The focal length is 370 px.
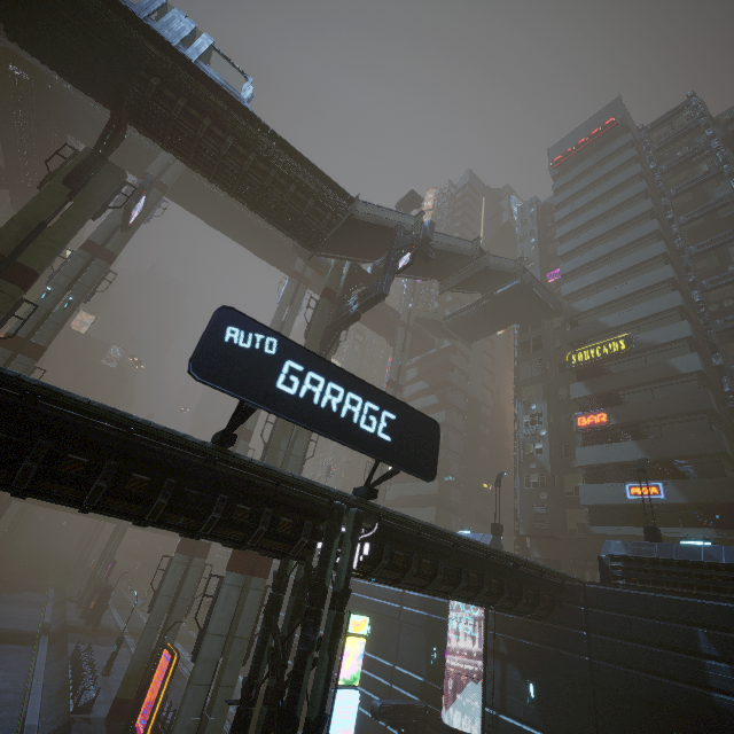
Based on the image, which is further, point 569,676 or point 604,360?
point 604,360

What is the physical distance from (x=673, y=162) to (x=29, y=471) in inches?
2075

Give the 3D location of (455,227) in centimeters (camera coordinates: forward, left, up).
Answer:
(6725, -1629, 2553)

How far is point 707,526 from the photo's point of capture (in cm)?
2214

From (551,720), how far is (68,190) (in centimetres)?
3401

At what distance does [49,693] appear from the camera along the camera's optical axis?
2558 centimetres

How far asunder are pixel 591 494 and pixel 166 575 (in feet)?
102

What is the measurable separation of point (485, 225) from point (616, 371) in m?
44.9

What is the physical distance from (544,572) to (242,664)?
15.2m

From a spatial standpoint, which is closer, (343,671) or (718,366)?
(343,671)

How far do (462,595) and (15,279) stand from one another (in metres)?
23.6

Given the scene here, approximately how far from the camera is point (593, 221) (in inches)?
1574

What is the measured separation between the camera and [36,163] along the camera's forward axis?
39.2 meters

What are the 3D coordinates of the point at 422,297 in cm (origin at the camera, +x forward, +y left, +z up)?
(6022, -913, 1139)

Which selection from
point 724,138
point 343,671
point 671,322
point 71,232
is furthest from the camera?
point 724,138

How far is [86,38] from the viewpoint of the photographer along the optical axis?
57.1 ft

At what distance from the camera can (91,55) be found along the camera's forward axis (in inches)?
709

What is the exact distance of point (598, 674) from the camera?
50.4 ft

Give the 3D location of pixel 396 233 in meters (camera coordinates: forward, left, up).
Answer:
(24.72, -1.97, 9.00)

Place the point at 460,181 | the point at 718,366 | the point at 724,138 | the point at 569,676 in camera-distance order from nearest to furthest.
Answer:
the point at 569,676 < the point at 718,366 < the point at 724,138 < the point at 460,181

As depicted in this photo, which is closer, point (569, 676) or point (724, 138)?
point (569, 676)

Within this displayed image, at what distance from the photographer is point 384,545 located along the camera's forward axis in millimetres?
12234

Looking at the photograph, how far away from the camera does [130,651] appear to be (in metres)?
35.0
